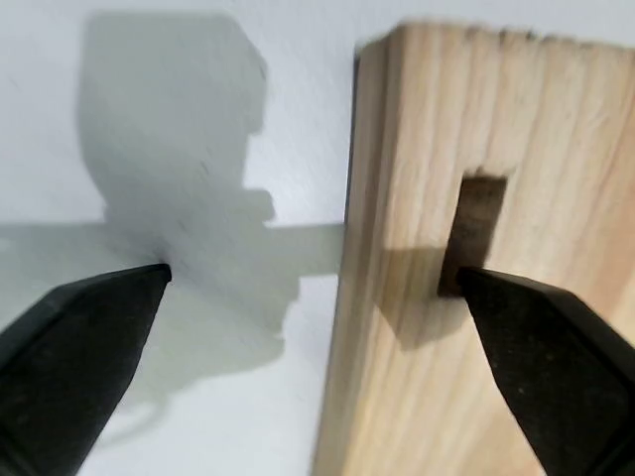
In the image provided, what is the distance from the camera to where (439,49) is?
2.67 inches

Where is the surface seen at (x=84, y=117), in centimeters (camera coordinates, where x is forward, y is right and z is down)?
(8.5, -6.5, -3.9)

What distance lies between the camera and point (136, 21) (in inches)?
3.13

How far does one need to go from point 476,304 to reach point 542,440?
0.112ft

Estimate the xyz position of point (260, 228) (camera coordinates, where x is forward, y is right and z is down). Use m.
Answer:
(0.108, -0.020, -0.010)

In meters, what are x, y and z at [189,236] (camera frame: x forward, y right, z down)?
(0.103, -0.043, -0.006)

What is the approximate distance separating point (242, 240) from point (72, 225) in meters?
0.052

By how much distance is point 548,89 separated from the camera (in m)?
0.076

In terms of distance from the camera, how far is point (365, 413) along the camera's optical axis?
115 millimetres

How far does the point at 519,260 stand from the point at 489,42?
62 mm

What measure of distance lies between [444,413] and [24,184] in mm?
159

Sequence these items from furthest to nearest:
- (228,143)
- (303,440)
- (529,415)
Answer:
(303,440), (228,143), (529,415)

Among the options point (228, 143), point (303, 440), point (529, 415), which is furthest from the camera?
point (303, 440)

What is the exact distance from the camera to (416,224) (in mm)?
85

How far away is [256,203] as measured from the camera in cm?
10.4

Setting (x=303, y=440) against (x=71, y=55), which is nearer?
(x=71, y=55)

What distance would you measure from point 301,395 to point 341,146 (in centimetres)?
11.4

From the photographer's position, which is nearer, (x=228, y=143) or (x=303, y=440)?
(x=228, y=143)

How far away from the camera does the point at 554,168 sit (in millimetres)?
85

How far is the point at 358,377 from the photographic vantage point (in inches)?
4.43

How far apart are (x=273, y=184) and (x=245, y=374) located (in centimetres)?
8.4

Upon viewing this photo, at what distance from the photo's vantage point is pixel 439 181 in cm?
8.0
